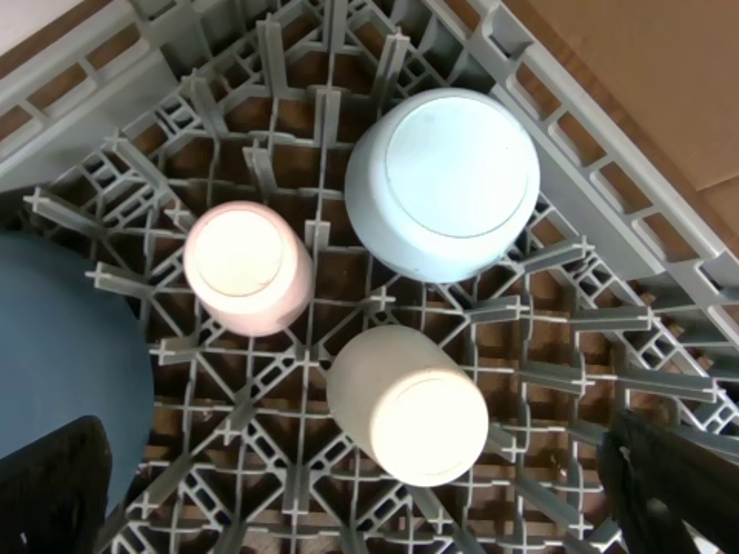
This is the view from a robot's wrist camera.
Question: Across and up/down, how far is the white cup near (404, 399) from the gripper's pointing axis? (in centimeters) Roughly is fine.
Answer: Right: 3cm, down: 7cm.

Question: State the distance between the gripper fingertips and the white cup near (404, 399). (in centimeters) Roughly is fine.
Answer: 14cm.

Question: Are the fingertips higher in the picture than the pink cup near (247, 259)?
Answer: No.

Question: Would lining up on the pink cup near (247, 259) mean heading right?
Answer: No.

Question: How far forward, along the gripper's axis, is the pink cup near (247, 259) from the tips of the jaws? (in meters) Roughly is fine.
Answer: 0.16m.

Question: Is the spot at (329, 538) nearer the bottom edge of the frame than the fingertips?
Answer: Yes.

